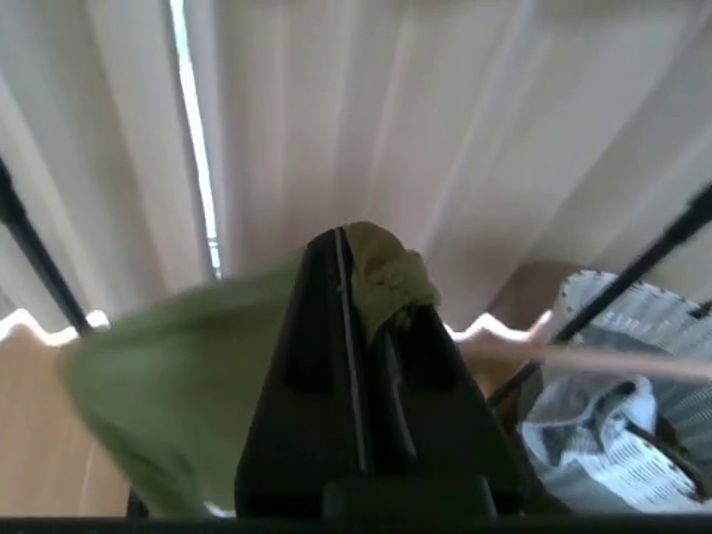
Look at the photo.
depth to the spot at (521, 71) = 622 mm
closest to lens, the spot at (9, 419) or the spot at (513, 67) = the spot at (513, 67)
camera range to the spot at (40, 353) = 1133 mm
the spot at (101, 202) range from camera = 750 mm
